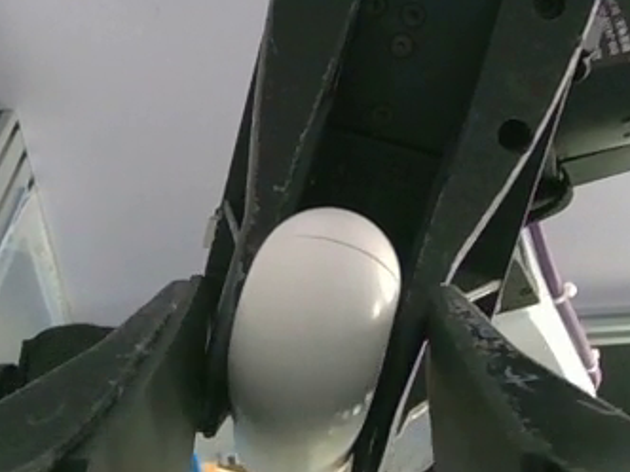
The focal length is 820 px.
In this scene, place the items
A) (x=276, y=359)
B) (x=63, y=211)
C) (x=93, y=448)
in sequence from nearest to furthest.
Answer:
1. (x=93, y=448)
2. (x=276, y=359)
3. (x=63, y=211)

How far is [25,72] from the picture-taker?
715mm

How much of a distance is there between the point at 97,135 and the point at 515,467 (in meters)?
0.725

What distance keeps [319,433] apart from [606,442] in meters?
0.068

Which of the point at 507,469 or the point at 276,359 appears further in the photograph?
the point at 276,359

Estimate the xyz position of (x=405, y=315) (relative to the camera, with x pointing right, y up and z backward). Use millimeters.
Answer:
(17, -15, -152)

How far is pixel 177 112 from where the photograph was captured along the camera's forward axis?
2.454 feet

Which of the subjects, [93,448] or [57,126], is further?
[57,126]

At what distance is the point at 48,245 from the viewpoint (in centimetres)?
81.7

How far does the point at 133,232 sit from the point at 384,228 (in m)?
0.656

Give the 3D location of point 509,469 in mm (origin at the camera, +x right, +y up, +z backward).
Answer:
(19, -23, -81)

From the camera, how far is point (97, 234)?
829 mm

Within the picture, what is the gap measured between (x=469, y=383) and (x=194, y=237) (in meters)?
0.749

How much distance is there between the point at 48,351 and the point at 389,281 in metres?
0.391

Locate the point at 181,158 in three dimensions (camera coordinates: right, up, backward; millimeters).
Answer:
(-127, 75, -778)

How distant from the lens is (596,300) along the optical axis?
906 mm

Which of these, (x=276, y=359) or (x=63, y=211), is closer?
(x=276, y=359)

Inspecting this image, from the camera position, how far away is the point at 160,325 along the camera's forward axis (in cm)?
11.8

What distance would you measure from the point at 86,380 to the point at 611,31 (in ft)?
0.745

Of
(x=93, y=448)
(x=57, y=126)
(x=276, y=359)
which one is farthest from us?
(x=57, y=126)

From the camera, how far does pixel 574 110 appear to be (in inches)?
10.86

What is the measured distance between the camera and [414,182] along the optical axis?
203 millimetres

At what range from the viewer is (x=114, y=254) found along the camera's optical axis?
0.848 m
